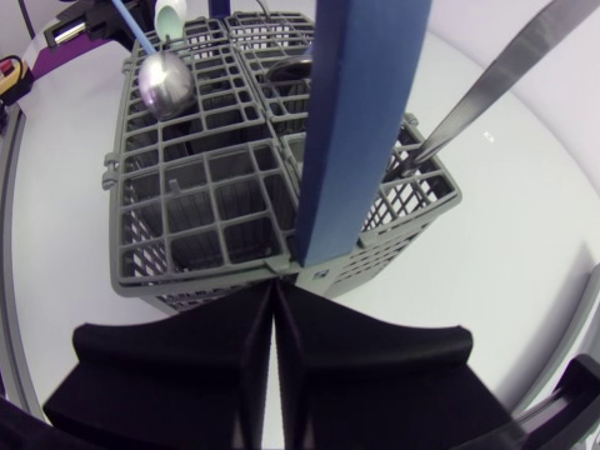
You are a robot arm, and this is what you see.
Report the depth value at the point at 493,118. Answer in m. Number only. Answer: 0.371
depth of the point at 56,159
Answer in m. Number only. Answer: 0.245
What depth would a depth sensor at the camera report for the point at 440,65? Answer in m. Number only. Answer: 0.434
Work out how far the point at 488,316 is from the camera's viewpoint. Answer in m. Number only. Answer: 0.211
